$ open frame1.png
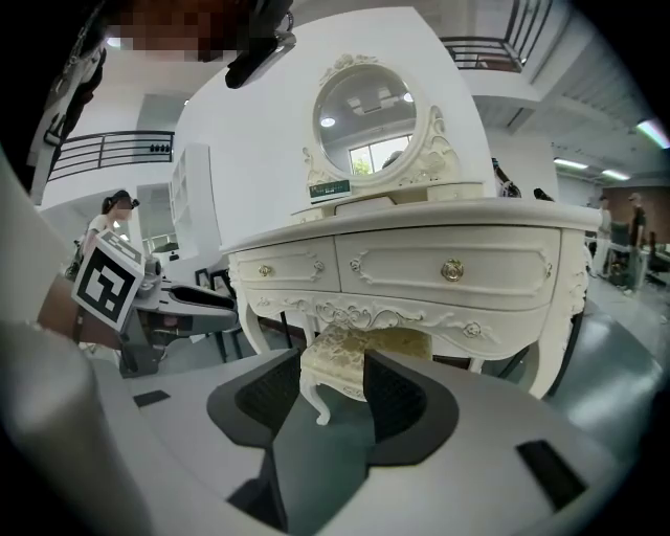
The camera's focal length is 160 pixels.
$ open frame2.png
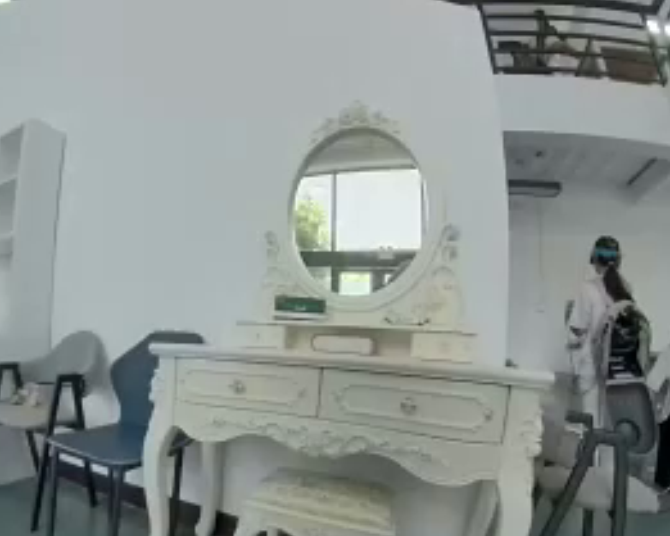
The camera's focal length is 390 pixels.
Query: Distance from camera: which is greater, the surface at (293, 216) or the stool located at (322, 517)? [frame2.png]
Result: the surface at (293, 216)
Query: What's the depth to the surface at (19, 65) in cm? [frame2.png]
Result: 162.8 cm
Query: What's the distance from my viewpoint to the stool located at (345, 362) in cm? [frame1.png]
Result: 33.8 cm
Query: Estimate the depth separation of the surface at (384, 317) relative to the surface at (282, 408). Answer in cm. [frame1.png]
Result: 18.1 cm
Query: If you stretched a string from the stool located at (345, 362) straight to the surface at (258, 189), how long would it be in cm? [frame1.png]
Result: 90.3 cm
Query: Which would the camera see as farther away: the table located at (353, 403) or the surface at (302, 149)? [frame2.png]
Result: the surface at (302, 149)
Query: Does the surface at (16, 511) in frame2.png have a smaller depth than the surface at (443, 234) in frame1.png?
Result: no
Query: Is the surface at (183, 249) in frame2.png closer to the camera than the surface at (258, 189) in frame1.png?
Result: no
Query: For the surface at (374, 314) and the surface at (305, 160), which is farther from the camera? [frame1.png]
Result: the surface at (305, 160)
